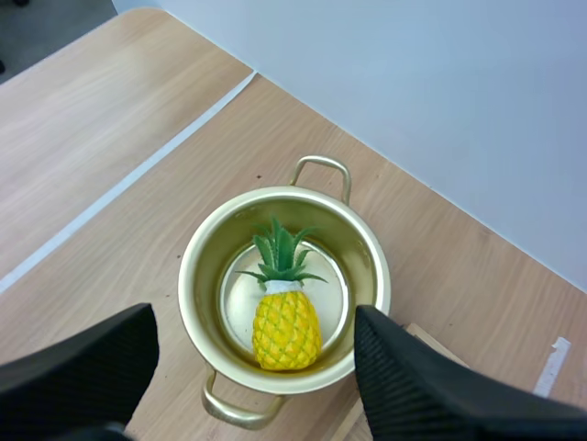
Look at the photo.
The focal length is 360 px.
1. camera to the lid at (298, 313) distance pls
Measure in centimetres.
Lid not visible.
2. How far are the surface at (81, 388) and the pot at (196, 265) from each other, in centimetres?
20.9
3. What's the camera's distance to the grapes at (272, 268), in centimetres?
Not in this picture.
